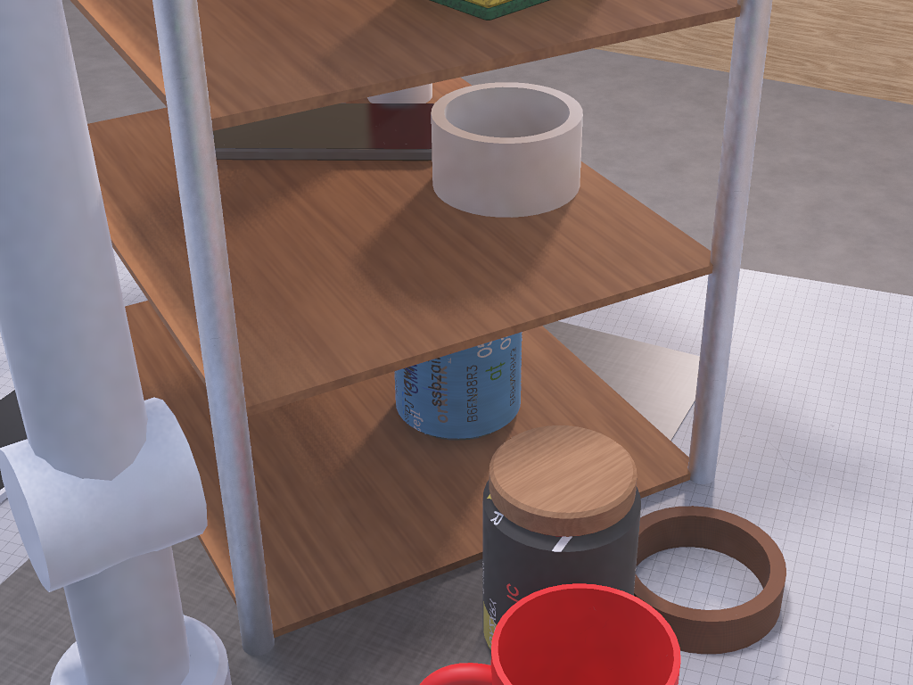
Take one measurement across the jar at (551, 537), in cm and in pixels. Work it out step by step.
True size ≈ 7.6 cm
Edge pixels: (483, 537), (637, 537)
Size in pixels = 637 - 483 = 154 px
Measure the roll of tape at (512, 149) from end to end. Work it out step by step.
True size ≈ 8.9 cm
Edge pixels: (431, 149), (580, 149)
Size in pixels = 580 - 431 = 149 px
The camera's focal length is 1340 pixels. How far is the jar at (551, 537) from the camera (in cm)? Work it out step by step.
Depth = focal length · true size / size in pixels = 1340 · 7.6 / 154 = 66.1 cm
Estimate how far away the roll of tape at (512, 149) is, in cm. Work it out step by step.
Depth = focal length · true size / size in pixels = 1340 · 8.9 / 149 = 80.0 cm
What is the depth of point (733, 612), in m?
0.70
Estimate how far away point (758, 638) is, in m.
0.72
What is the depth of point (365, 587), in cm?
74.8
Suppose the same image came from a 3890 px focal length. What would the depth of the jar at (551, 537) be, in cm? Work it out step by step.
Depth = focal length · true size / size in pixels = 3890 · 7.6 / 154 = 192.0 cm
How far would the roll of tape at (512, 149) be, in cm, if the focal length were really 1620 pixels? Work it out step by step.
Depth = focal length · true size / size in pixels = 1620 · 8.9 / 149 = 96.8 cm
